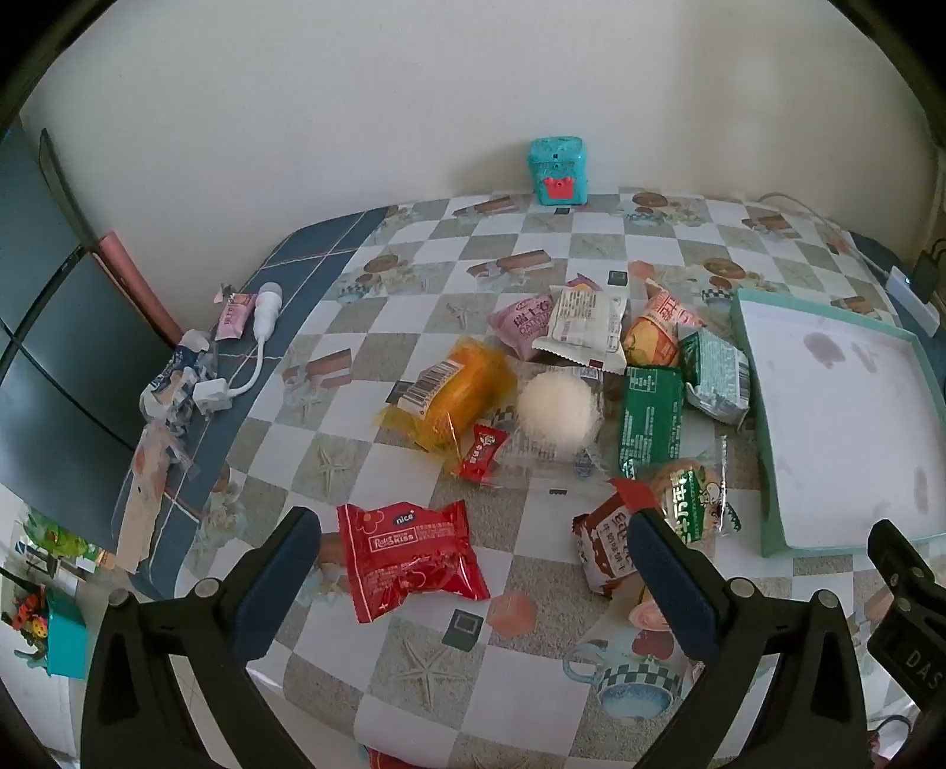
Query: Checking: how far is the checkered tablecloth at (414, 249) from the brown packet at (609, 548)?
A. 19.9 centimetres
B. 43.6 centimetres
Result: B
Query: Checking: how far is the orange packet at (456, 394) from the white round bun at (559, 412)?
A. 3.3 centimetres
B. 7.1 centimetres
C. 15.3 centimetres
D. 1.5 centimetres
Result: B
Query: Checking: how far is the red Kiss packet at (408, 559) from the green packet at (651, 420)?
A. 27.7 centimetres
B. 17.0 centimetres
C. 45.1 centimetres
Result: B
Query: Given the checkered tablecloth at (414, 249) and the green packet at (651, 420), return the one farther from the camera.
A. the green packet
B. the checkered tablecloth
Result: B
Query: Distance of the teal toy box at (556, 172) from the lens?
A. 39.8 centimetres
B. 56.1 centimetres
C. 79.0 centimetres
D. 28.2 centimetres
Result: A
